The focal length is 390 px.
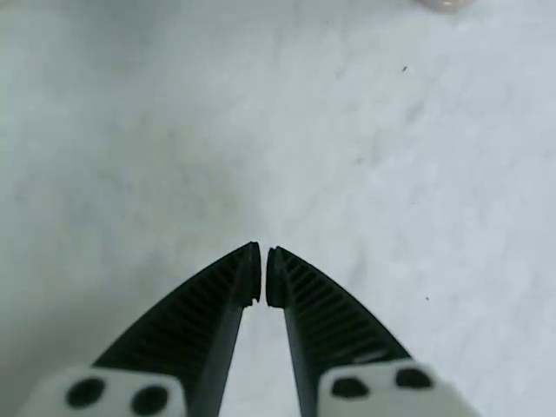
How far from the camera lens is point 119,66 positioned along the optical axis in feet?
0.593

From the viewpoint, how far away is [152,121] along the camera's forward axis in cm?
17.9

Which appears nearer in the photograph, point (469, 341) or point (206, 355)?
point (206, 355)

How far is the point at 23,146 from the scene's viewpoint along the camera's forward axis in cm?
17.5

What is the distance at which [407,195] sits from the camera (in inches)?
7.09

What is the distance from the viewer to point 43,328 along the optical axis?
16.7 centimetres

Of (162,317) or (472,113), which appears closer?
(162,317)

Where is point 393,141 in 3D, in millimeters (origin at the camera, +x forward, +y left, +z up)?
(183, -55, 29)

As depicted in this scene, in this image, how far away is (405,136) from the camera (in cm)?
18.3

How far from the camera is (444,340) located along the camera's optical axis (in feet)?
0.571

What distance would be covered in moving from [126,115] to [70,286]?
7.8cm

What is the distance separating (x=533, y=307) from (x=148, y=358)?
6.74 inches

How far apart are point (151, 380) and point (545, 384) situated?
0.180 m

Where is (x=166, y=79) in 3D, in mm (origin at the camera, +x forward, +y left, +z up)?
(181, 49, 57)

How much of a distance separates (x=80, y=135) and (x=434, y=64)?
16.6 cm

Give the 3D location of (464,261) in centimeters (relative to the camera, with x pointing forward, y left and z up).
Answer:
(17.8, -8.6, -2.6)

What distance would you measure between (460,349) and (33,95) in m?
0.221

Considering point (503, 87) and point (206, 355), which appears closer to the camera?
point (206, 355)

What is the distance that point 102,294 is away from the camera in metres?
0.170

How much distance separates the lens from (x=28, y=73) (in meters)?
0.179

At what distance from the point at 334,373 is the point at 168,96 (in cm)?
14.5
